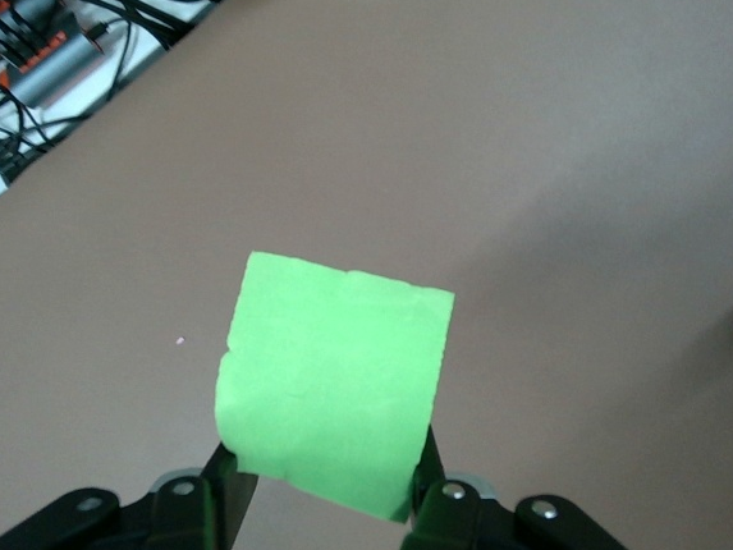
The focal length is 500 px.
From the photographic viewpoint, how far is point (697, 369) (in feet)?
1.319

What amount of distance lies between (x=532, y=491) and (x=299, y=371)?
355mm

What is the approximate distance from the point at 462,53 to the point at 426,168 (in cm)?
11.2

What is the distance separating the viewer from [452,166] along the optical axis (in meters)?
0.444

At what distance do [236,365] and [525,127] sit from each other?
1.265 ft

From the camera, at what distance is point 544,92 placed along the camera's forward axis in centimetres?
43.9

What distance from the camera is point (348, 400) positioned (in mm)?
128

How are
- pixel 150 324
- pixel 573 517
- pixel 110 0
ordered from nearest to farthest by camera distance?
pixel 573 517 → pixel 150 324 → pixel 110 0

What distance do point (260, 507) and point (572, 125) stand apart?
0.434m

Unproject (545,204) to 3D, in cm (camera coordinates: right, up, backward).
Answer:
(15.5, 6.2, -43.0)

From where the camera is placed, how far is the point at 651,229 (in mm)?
417

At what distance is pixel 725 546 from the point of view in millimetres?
387

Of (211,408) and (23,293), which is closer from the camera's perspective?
(211,408)

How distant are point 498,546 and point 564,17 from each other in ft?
1.542

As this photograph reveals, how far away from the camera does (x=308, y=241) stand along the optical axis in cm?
45.4

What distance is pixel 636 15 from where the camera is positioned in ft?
1.428

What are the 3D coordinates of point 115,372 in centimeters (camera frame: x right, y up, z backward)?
(-23.8, -9.3, -46.5)

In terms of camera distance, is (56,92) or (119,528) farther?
(56,92)

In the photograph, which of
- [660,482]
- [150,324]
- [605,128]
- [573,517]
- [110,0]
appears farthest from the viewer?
[110,0]

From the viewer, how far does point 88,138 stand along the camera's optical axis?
49.2cm

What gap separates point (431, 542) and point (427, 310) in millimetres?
59

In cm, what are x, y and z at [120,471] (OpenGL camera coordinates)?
(-22.8, -18.3, -45.5)

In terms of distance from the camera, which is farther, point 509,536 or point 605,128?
point 605,128
